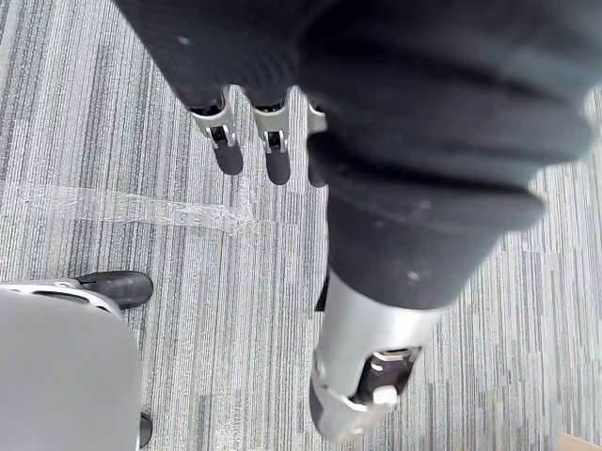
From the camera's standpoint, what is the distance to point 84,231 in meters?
0.496

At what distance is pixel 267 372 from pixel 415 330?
0.624 m

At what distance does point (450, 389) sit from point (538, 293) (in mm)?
618

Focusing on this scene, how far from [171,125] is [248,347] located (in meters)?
0.477

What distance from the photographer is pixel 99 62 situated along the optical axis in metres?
0.523

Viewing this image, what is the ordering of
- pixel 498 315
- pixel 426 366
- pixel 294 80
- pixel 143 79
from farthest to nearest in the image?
1. pixel 498 315
2. pixel 426 366
3. pixel 143 79
4. pixel 294 80

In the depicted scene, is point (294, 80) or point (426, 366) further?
point (426, 366)

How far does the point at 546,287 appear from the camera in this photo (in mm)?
1184

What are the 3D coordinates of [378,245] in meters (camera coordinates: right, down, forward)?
(0.013, 0.002, 0.053)

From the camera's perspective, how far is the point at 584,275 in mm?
1338

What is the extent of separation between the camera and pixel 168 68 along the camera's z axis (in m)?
0.074

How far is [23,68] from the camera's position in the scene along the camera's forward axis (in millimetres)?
474

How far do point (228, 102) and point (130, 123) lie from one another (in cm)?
52.4

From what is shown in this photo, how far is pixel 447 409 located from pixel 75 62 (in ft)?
3.982

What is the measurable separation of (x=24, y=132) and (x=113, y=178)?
0.145 metres

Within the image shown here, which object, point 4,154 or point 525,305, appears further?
point 525,305

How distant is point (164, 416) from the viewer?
0.525m

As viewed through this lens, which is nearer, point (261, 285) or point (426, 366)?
point (261, 285)

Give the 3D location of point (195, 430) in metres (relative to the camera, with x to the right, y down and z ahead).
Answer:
(-0.217, 0.374, 0.545)

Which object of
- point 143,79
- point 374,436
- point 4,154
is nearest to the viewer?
point 4,154

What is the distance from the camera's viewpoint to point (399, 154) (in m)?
0.045

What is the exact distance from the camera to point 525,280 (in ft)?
3.594

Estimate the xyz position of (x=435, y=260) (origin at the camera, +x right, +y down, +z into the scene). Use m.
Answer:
(0.023, 0.005, 0.053)
